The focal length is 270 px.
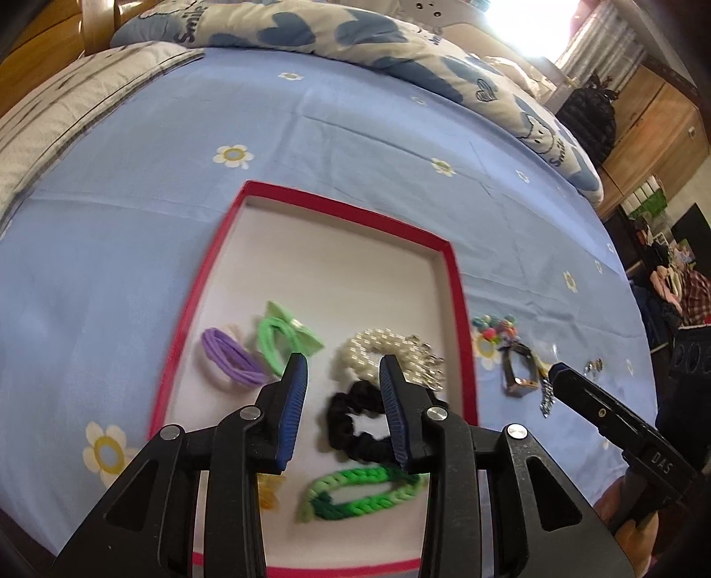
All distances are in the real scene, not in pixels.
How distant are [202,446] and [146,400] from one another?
0.11m

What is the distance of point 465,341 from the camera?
0.21 m

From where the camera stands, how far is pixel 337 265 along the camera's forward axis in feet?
0.78

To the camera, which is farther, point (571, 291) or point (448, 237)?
point (571, 291)

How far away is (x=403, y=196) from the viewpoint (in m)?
0.32

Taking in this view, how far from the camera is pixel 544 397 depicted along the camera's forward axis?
9.49 inches

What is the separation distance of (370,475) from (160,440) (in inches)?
5.28

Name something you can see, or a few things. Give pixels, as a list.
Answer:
- light green bow tie (284, 337)
- black bag (591, 119)
- heart-print duvet (355, 35)
- pearl bracelet (378, 355)
- purple hair tie (231, 363)
- green braided band (360, 491)

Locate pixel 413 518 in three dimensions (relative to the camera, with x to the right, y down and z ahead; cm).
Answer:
(5.1, 16.3, 14.5)

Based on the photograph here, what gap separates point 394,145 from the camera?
37.8cm

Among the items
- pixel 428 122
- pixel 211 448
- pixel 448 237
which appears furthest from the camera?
pixel 428 122

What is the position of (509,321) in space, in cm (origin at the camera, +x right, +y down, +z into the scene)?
(19.1, 3.3, 27.3)

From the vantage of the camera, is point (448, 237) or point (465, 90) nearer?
point (448, 237)

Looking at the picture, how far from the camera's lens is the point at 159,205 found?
0.21 m

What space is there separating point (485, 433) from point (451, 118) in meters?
0.73

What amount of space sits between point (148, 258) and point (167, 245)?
0.066ft

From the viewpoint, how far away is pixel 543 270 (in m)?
0.36

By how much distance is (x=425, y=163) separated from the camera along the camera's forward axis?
38.1cm
